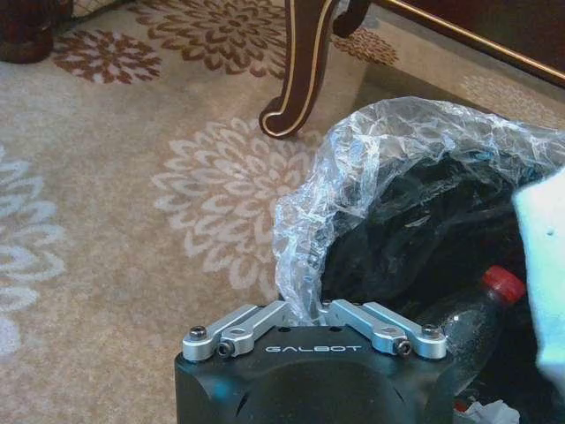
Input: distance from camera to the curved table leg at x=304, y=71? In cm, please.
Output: 64.2 centimeters.
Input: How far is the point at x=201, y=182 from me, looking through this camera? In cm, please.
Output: 61.9 centimeters.
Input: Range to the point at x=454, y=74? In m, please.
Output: 1.327 meters.
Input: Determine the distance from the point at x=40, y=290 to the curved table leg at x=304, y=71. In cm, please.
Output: 53.9 centimeters.
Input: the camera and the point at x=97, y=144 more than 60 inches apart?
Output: No.
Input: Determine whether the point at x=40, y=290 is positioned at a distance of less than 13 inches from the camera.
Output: No.
